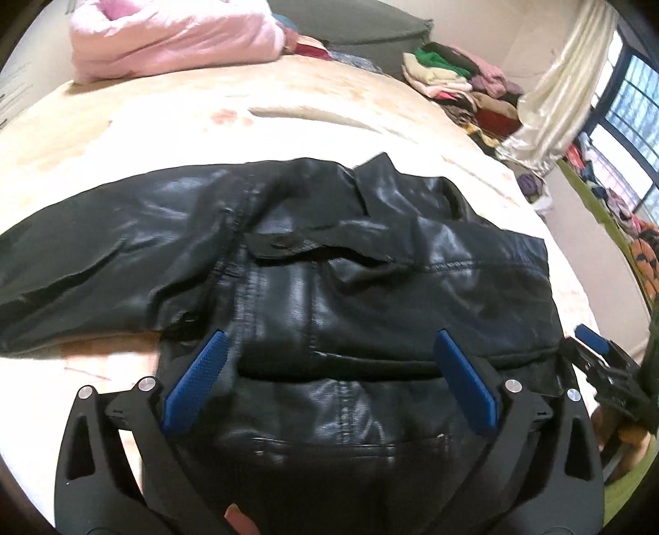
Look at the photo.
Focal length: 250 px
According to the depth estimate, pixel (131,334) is 125 millimetres from the camera.
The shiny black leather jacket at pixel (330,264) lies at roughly 169 millimetres from the camera.
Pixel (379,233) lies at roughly 196 millimetres from the camera.
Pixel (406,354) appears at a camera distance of 159 millimetres.
